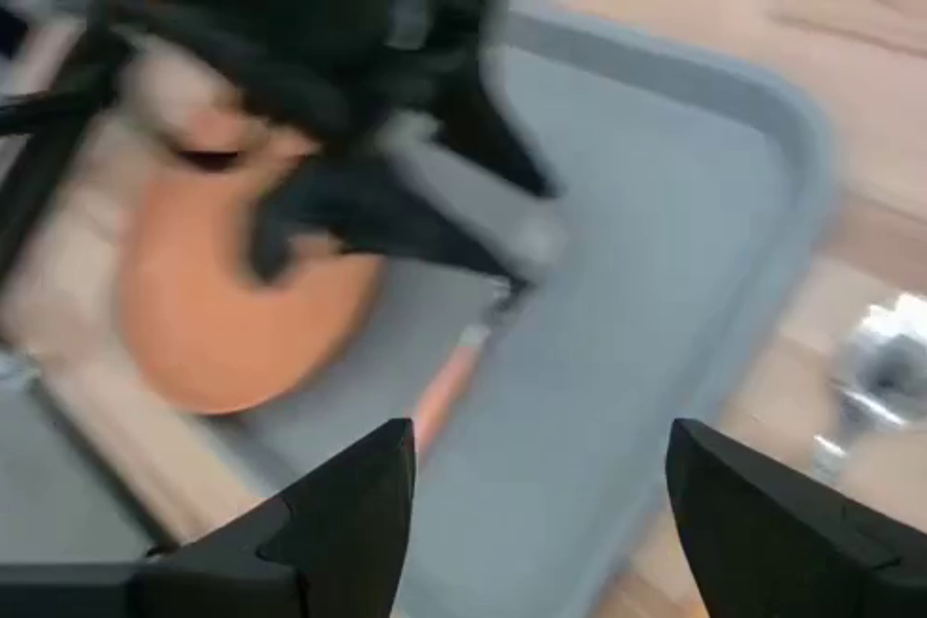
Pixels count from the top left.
How far does the TCP still need to travel forward to reach the level of the spoon near (x=895, y=377), in centimeters? Leave out the unit.
16.5
is the gripper right of the spoon near (x=895, y=377)
No.
